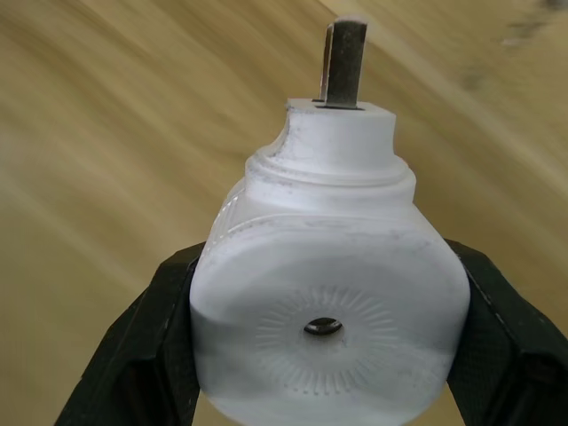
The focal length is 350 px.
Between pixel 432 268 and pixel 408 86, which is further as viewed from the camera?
pixel 408 86

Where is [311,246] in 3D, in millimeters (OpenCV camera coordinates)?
(5, 6, 62)

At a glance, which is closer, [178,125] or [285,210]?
[285,210]

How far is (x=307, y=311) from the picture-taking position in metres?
0.07

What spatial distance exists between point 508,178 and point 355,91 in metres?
0.10

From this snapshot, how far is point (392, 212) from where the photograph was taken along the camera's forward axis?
66 millimetres

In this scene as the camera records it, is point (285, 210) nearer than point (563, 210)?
Yes

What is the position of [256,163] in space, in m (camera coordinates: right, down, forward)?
(-0.006, -0.010, 0.071)

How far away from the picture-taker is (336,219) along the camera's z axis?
0.06 m

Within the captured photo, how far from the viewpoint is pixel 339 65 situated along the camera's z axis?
0.07 metres

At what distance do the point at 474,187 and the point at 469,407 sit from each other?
0.09 m

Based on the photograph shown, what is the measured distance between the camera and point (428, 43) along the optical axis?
135mm

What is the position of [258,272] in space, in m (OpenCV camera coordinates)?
(-0.005, 0.011, 0.063)

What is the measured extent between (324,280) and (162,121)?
0.11 meters

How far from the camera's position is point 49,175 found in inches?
5.69

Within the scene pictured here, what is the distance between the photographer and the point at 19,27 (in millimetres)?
141

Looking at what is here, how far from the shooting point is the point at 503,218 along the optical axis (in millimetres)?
137

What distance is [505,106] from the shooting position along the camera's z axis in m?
0.14

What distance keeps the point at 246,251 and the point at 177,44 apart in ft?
0.37

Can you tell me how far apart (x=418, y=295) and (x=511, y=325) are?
0.62 inches
